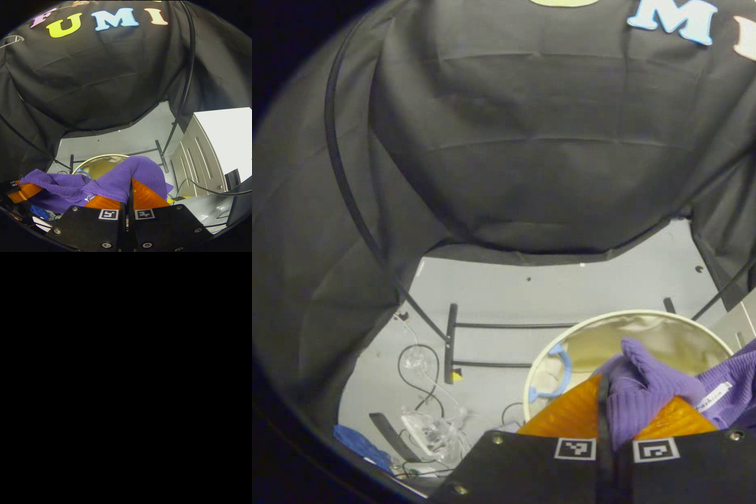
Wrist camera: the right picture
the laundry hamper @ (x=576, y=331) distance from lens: 0.39 m
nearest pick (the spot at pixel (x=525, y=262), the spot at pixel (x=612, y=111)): The spot at pixel (x=612, y=111)
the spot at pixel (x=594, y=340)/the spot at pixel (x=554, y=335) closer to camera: The spot at pixel (x=594, y=340)
